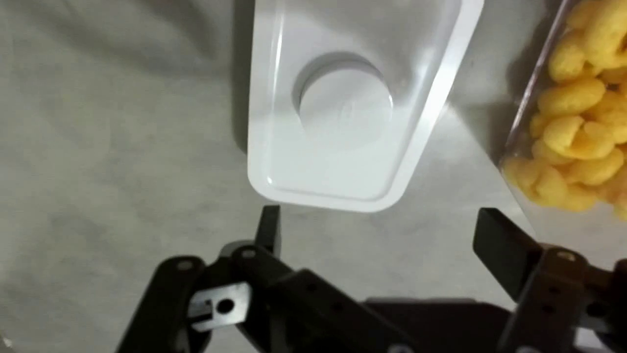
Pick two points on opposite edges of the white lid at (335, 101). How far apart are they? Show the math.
Actual size ≈ 12.3 cm
Endpoints: (249, 98), (442, 106)
Size in the image = sqrt((442 - 249)^2 + (106 - 98)^2) = 193 px
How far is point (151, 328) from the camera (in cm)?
8.3
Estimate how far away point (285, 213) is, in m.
0.306
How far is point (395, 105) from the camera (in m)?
0.235
